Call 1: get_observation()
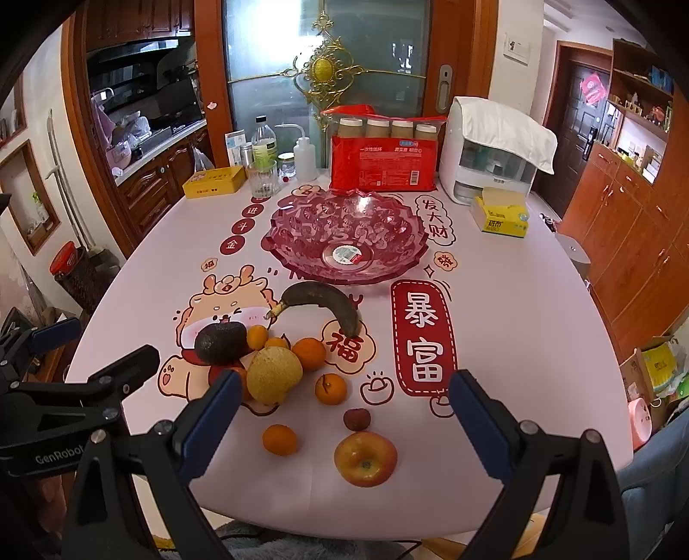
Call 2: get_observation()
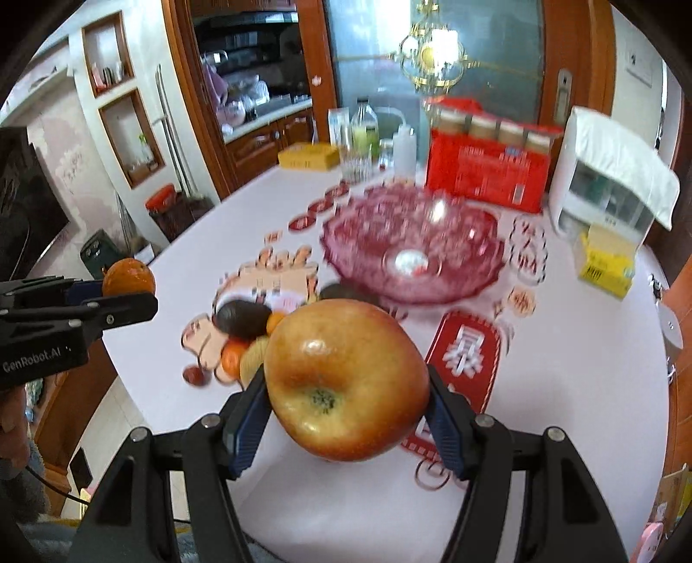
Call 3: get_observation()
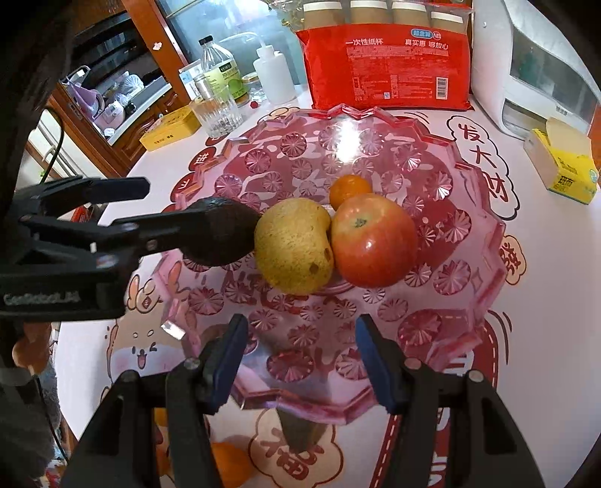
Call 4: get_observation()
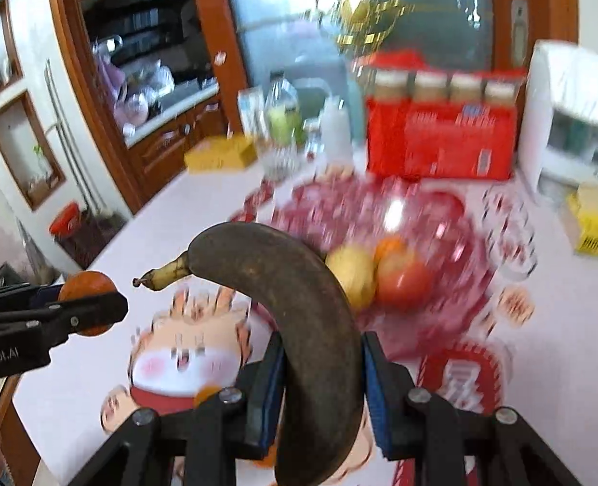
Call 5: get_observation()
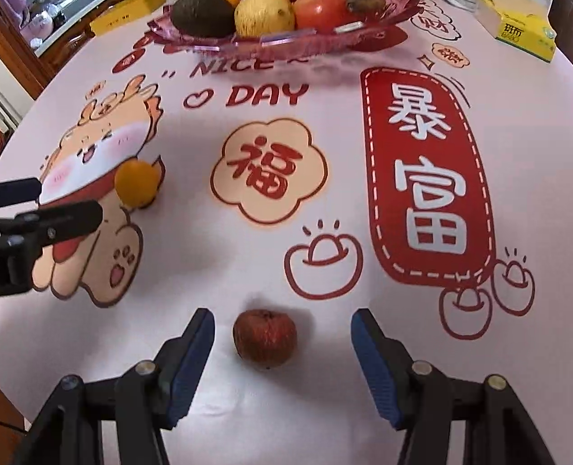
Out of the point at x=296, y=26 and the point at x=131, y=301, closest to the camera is the point at x=131, y=301.
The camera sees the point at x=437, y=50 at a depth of 0.24 meters.
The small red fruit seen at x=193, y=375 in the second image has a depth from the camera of 0.30 meters.
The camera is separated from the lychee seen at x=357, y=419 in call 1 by 0.28 meters.
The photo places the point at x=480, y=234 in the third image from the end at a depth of 0.12 meters.
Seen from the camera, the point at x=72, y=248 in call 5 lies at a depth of 0.18 meters.
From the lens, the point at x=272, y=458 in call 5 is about 0.11 meters away.
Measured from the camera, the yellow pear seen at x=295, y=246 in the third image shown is 0.14 meters away.
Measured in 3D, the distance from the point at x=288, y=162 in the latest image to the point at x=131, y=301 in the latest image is 0.14 meters.
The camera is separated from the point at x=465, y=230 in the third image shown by 0.14 meters.
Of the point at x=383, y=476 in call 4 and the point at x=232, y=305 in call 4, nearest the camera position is the point at x=383, y=476 in call 4.
